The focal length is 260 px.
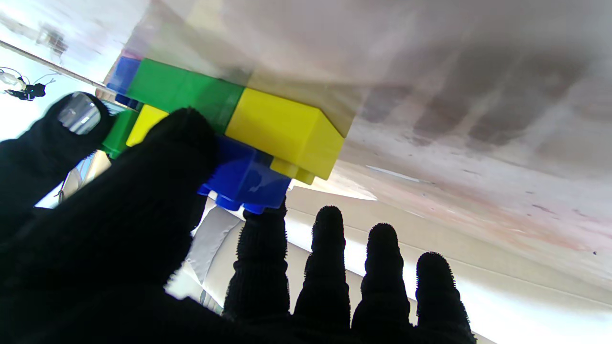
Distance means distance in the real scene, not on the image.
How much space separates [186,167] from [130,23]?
49 mm

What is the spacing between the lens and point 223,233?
2.376 ft

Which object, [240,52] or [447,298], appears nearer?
[240,52]

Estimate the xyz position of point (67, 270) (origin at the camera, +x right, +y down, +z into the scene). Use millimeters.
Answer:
(-45, 18, 48)

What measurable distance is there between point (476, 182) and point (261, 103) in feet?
0.27

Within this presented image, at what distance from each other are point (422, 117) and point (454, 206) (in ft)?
0.48

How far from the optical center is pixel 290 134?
0.08 meters

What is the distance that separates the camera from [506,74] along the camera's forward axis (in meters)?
0.04

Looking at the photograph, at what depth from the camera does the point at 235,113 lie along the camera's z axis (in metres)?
0.09

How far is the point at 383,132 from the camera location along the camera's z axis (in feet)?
0.26

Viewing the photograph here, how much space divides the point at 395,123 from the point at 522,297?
1.386ft

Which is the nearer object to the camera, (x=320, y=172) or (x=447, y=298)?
(x=320, y=172)

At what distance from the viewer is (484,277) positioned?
373 millimetres

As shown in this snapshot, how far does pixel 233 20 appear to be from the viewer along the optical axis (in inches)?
1.99

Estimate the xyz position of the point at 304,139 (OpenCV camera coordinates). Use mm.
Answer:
(-1, -11, 80)

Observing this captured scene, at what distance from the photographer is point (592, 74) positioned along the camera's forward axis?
29 millimetres

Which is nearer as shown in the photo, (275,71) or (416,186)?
(275,71)

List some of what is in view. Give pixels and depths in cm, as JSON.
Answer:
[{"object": "blue brick", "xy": [244, 177], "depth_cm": 8.3}]
